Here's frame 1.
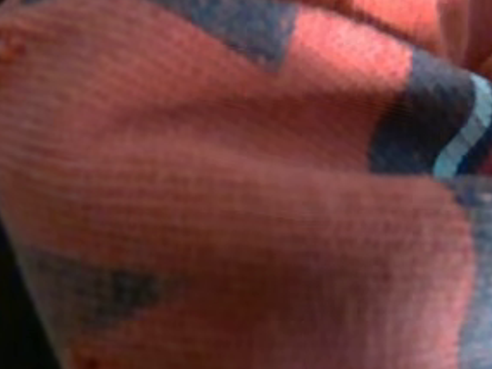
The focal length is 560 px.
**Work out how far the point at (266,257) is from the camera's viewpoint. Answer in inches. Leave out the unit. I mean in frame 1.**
2.1

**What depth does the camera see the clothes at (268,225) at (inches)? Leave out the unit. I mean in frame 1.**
2.1

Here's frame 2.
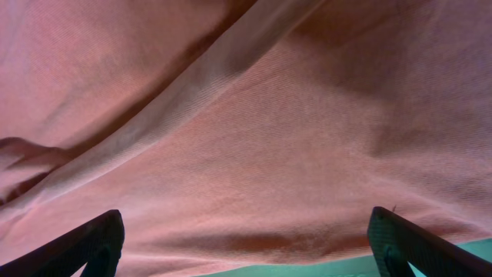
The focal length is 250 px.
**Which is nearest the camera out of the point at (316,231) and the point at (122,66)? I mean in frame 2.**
point at (122,66)

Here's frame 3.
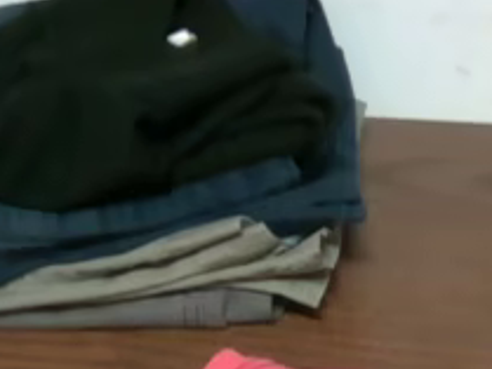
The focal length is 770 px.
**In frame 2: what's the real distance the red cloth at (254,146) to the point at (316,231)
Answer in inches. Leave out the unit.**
2.8

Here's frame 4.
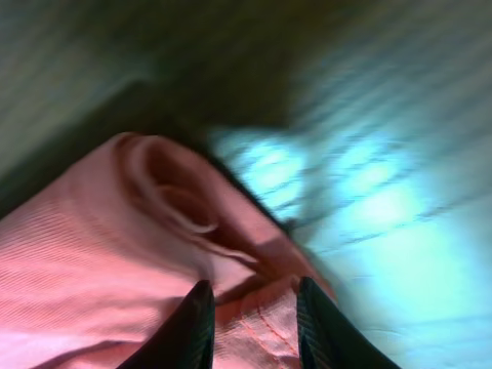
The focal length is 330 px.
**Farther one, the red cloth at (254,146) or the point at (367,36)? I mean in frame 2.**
red cloth at (254,146)

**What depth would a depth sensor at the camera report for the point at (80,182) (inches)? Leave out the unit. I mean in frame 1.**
2.1

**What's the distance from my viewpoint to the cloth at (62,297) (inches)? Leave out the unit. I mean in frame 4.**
4.6

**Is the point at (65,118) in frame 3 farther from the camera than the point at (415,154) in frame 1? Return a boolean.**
True

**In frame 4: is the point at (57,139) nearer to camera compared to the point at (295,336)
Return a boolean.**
True

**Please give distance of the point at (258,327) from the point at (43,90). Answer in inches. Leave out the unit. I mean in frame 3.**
6.3

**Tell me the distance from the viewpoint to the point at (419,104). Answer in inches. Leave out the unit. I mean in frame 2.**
4.3

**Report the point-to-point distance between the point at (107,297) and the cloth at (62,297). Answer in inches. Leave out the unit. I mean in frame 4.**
0.6

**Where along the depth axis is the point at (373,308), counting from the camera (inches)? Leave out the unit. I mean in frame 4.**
4.8

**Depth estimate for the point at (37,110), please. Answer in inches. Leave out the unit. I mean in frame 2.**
6.5

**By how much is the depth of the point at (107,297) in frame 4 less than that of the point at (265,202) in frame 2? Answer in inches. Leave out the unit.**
1.5

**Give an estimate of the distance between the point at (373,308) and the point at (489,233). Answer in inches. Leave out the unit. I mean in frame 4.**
1.9

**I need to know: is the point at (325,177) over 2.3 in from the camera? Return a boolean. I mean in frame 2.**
True

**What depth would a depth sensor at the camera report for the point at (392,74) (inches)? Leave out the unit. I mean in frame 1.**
2.3

